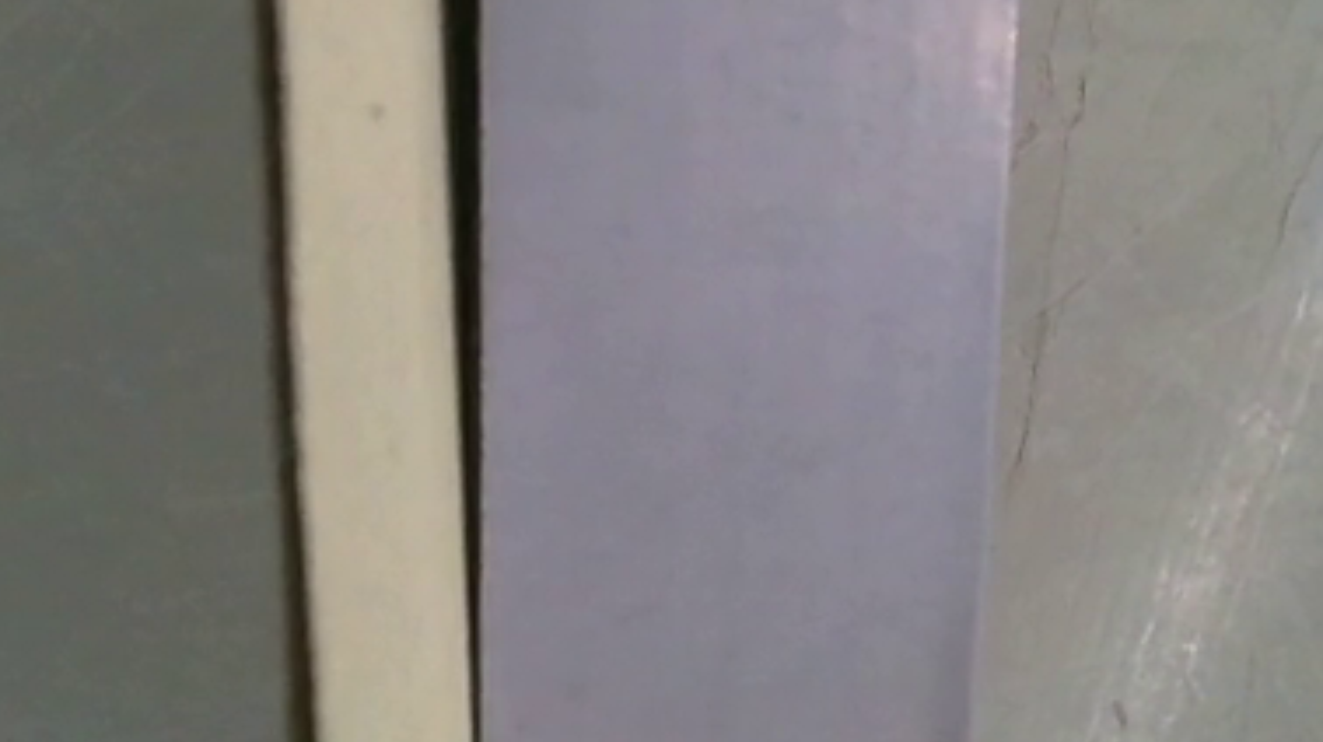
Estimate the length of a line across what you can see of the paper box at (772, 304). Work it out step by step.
Real span ≈ 2.4 cm
Endpoints: (481, 304), (999, 304)
Apparent span = 999 − 481 = 518 px
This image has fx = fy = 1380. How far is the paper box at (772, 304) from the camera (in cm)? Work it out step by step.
Distance from the camera = focal length × real span / apparent span = 1380 × 2.4 / 518 = 6.4 cm
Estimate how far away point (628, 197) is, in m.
0.061
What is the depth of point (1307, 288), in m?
0.201
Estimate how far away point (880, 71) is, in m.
0.062
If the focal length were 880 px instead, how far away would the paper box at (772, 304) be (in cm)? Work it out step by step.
Distance from the camera = focal length × real span / apparent span = 880 × 2.4 / 518 = 4.1 cm
